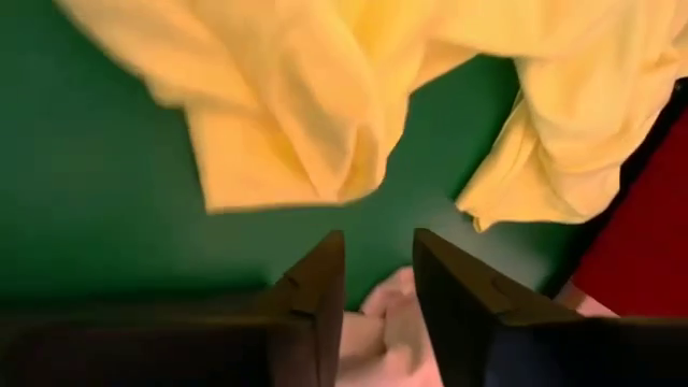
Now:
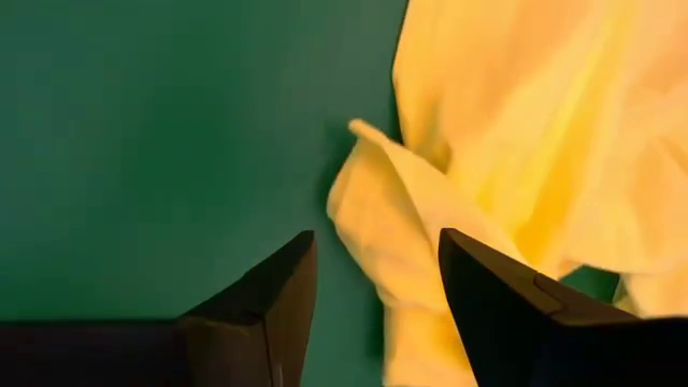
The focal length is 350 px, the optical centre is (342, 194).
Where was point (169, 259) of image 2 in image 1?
out of view
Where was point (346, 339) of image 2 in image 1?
[148, 160]
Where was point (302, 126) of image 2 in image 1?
out of view
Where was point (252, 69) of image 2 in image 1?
out of view
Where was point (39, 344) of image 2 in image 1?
on the gripper
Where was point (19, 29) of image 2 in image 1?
out of view
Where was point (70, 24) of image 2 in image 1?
out of view
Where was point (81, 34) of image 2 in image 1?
out of view
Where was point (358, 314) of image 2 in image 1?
[155, 126]
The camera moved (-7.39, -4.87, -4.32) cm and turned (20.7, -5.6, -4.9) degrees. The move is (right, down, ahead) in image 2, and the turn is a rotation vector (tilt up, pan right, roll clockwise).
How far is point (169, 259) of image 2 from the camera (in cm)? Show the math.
Match in image 1: out of view, so can't triangulate
Depth by eye: about 15.8 cm
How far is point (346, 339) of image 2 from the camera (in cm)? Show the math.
Match in image 1: (148, 160)
Lens distortion: small
Without the rotation = (148, 160) rotated by (-20.7, 5.6, 4.9) degrees = (185, 272)
Parallax in x = 185 - 346 = -161 px
Pixels from centre = 185 - 342 = -157 px
Depth = (focal length * move right - pixels from centre * move ahead) / parallax = (350 * (-7.39) - (-157) * (-4.32)) / (-161) = (-2586.5 - 678.24) / (-161) = -3264.74 / (-161) = 20.3 cm
